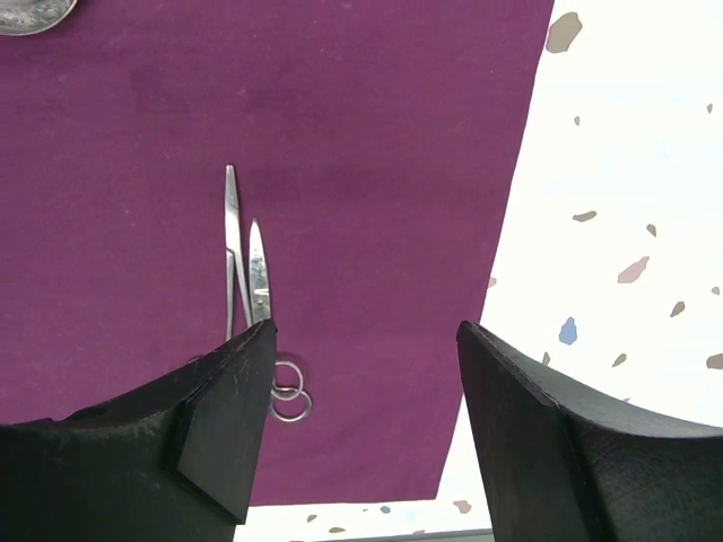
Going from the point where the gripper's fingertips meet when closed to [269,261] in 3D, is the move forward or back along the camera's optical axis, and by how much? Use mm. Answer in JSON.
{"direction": "forward", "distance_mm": 87}

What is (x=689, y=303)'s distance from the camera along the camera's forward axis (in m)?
0.28

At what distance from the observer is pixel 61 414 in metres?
0.26

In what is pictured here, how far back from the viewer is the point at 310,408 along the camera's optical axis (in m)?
0.28

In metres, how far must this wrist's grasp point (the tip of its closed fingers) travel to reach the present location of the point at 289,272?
0.10

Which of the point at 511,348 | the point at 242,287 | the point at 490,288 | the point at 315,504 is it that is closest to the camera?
the point at 511,348

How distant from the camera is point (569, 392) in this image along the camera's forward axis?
86 mm

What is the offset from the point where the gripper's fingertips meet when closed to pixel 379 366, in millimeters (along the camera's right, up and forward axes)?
(7, -37, 126)

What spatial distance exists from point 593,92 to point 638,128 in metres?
0.03

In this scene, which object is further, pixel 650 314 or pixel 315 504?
pixel 315 504

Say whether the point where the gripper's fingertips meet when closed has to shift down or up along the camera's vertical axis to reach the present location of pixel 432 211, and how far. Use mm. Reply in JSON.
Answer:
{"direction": "up", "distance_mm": 53}

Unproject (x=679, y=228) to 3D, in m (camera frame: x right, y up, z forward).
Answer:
(0.182, 0.029, 0.258)

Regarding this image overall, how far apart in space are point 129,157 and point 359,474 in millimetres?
248

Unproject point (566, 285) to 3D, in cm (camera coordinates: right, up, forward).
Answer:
(11.8, -0.4, 26.7)

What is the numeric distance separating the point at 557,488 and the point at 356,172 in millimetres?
177

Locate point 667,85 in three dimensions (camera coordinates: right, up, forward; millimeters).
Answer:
(149, 97, 221)

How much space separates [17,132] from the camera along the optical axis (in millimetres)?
195

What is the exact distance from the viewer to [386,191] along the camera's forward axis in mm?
228

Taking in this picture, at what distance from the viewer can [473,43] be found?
20.2 centimetres

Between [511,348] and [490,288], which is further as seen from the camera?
[490,288]

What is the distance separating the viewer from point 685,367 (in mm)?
308

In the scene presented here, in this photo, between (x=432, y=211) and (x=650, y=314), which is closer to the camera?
(x=432, y=211)

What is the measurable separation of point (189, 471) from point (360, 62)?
18.1 centimetres

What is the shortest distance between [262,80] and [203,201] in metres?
0.06

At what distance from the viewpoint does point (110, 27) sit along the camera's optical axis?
182 mm

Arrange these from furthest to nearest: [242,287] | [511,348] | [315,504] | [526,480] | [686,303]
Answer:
[315,504] → [686,303] → [242,287] → [511,348] → [526,480]

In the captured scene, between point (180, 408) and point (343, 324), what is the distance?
0.599 ft
